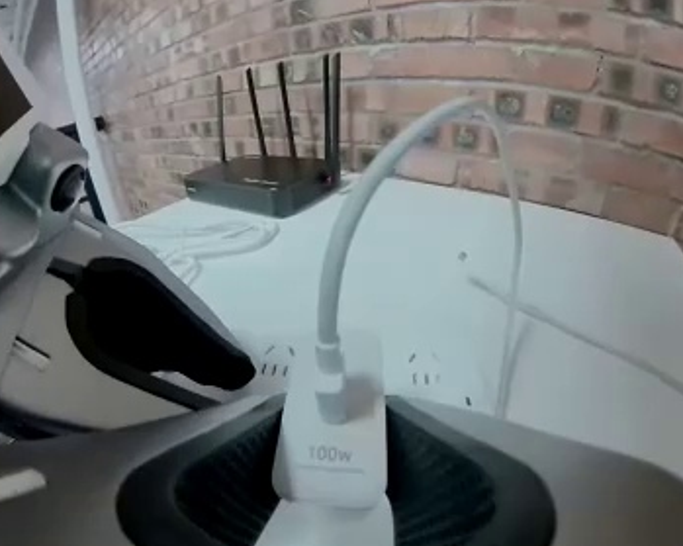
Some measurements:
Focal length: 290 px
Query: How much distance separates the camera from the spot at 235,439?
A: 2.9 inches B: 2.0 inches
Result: A
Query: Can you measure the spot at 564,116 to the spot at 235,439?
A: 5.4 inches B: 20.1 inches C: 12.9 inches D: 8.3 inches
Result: B
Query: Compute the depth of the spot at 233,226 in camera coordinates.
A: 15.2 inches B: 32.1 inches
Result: A
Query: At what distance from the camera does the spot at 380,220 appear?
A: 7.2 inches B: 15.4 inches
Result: B
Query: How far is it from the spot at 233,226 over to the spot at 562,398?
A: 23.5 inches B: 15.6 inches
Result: B
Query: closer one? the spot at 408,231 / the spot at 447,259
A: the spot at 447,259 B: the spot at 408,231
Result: A
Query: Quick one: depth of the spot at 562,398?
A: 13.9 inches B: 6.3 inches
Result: B
